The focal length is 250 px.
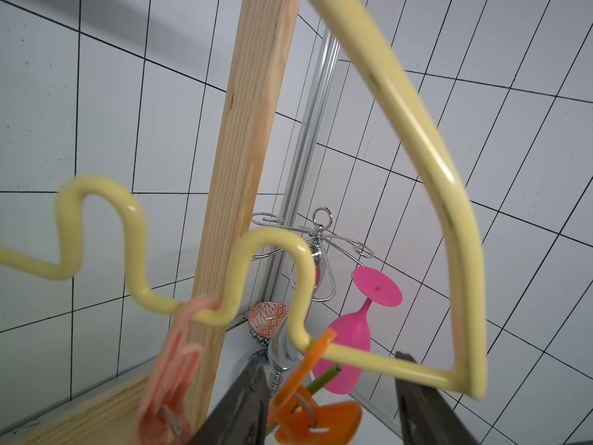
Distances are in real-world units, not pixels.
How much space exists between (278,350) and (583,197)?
1.646 ft

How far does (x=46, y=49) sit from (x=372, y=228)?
48.3 cm

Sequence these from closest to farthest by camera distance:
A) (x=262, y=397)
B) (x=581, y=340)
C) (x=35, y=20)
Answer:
(x=262, y=397), (x=35, y=20), (x=581, y=340)

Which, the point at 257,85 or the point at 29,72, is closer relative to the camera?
the point at 257,85

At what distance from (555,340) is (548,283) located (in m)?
0.08

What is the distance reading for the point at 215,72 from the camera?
381 millimetres

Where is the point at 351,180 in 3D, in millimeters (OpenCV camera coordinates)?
(119, -82, 519)

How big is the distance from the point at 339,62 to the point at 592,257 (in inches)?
20.61

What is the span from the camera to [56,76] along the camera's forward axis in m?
0.28

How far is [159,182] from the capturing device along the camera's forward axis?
0.39 m

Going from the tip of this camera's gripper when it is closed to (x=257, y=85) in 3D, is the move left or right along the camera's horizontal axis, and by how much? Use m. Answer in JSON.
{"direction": "left", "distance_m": 0.040}

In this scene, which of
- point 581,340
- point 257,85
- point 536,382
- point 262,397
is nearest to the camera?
point 262,397

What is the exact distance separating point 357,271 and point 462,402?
0.34m

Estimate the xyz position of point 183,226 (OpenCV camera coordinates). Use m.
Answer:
(-0.186, 0.006, 0.445)

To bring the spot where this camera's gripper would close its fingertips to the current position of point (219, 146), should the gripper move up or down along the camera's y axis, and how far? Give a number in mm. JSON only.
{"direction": "up", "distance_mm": 114}

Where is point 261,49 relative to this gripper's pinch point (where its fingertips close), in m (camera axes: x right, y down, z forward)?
(-0.036, -0.172, 0.098)

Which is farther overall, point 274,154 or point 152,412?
point 274,154

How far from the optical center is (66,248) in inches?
4.43

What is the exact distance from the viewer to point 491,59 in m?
0.35

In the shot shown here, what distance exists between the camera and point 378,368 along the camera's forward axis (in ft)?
0.26

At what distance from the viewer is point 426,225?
0.43 meters

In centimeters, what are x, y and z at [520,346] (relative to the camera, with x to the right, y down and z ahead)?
(36.0, 18.7, 36.2)

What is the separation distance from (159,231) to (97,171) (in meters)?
0.12

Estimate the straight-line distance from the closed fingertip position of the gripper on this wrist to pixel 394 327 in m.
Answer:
0.46

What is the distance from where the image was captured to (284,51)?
19.2 centimetres

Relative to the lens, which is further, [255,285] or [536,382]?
[255,285]

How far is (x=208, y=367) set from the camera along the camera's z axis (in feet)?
0.93
